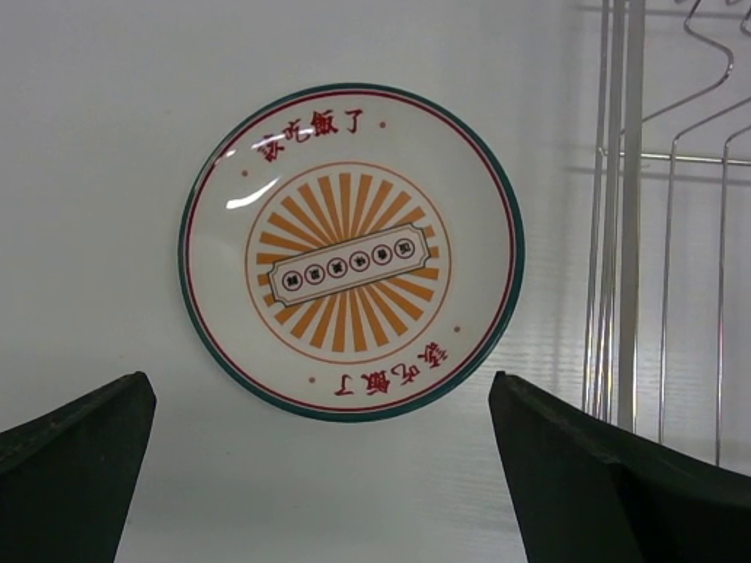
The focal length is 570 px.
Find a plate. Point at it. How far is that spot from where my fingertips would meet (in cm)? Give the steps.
Where the fingertips would meet: at (318, 385), depth ≈ 14.9 cm
Plate: at (350, 249), depth ≈ 34.8 cm
Ahead = object depth - fingertip depth = 34.8 - 14.9 = 19.9 cm
Right of the fingertips ≈ 1.0 cm
Down from the fingertips ≈ -5.8 cm
Straight-line distance = sqrt(ahead^2 + right^2 + down^2) = sqrt(19.9^2 + 1.0^2 + (-5.8)^2) = 20.8 cm
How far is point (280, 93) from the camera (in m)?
0.367
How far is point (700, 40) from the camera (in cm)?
35.5
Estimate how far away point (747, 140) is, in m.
0.347
